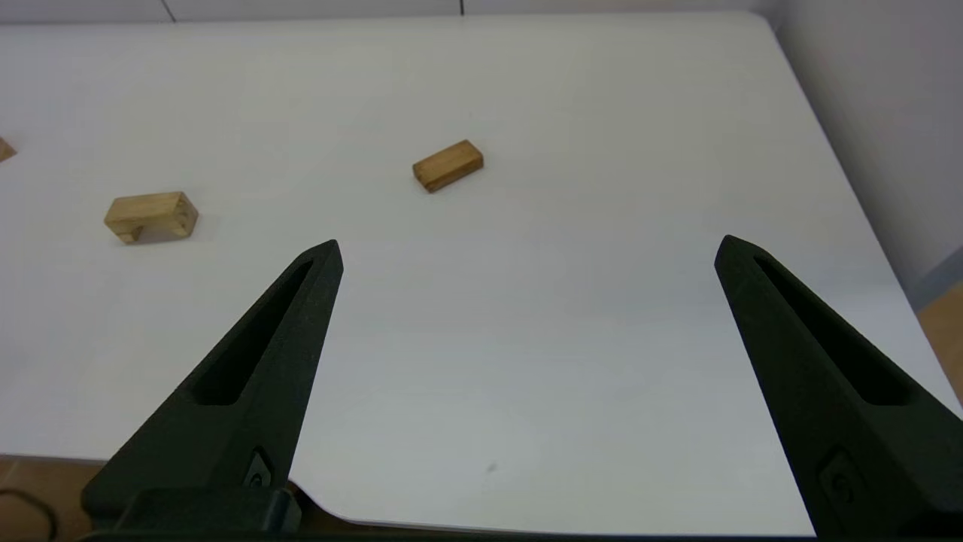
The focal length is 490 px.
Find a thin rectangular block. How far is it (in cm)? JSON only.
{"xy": [448, 165], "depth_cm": 45.5}
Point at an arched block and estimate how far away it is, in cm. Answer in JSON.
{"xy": [150, 214], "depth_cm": 40.9}
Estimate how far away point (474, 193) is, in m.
0.47
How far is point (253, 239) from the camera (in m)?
0.44
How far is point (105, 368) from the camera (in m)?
0.37
